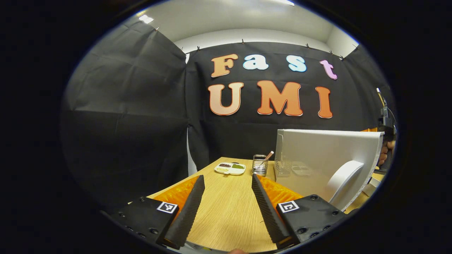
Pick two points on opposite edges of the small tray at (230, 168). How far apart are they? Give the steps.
Real size ≈ 16.3 cm
Opposite edges: (214, 167), (245, 169)
Apparent size = sqrt((245 - 214)^2 + (169 - 167)^2) = 31 px
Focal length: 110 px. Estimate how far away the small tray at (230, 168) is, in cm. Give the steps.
Distance = focal length * real size / apparent size = 110 * 16.3 / 31 = 57.8 cm
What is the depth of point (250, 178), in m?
0.47
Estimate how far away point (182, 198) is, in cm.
8.3
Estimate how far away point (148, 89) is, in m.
0.58
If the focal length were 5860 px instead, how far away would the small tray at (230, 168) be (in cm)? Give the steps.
Distance = focal length * real size / apparent size = 5860 * 16.3 / 31 = 3081.2 cm
